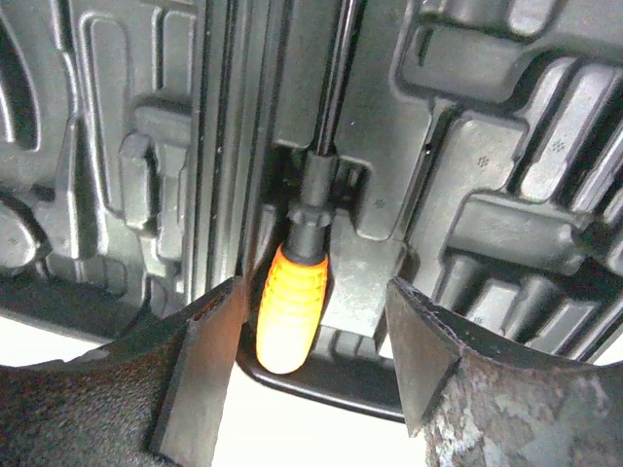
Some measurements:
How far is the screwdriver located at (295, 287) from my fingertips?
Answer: 0.8 centimeters
